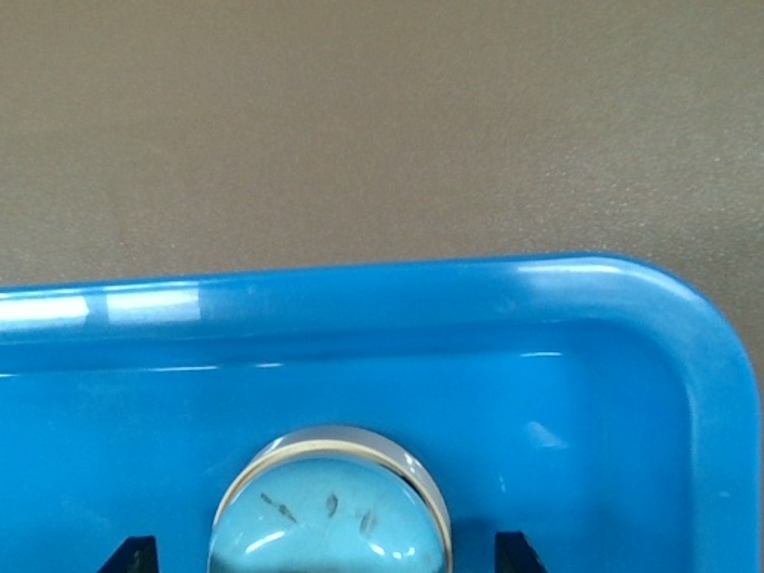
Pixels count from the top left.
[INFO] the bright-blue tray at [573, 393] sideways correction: Right by 7 centimetres
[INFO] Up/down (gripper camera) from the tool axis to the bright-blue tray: Up
